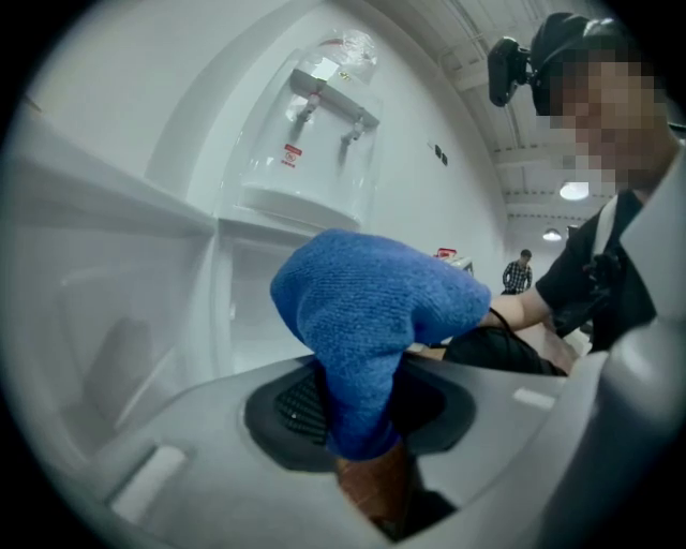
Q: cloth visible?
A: Yes.
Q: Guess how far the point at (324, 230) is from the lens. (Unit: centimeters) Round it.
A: 29
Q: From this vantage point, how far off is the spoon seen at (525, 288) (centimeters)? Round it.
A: Not in view.
